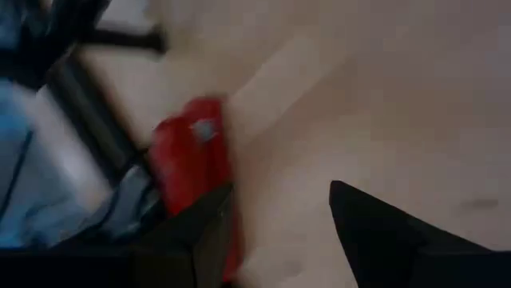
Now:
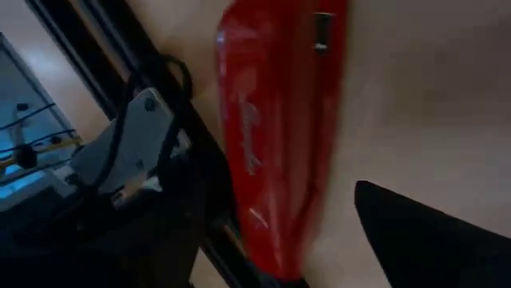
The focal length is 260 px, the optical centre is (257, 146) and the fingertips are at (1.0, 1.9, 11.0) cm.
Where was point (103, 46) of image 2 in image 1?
[104, 139]
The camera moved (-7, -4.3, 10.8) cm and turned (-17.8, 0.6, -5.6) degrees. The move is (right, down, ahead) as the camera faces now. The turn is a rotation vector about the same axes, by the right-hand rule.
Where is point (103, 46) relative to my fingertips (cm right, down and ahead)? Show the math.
Same point in image 1: (104, 139)
Lens distortion: small
Corrected for the turn = (104, 139) rotated by (17.8, -0.6, 5.6) degrees = (95, 38)
Shift in x = 95 − 103 = -8 px, too small to triangulate
Depth ≈ 20.0 cm
Right of the camera ≈ -12.0 cm
Down from the camera ≈ -7.8 cm
Offset = (right, down, depth) − fingertips = (-12.0, -7.8, 20.0) − (1.0, 1.9, 11.0) = (-13.0, -9.7, 9.0) cm
Would the fingertips close on that exact spot? no
